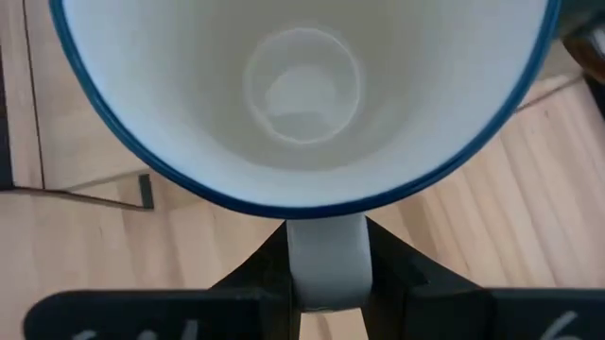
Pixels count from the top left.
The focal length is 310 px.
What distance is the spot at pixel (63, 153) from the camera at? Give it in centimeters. 19.9 cm
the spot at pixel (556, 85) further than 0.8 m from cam nope
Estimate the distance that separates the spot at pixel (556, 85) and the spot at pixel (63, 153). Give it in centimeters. 51.4 cm
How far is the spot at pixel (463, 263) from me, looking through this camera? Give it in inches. 13.1 in
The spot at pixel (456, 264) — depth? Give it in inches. 13.1 in
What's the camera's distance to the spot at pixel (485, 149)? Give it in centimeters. 35.9 cm
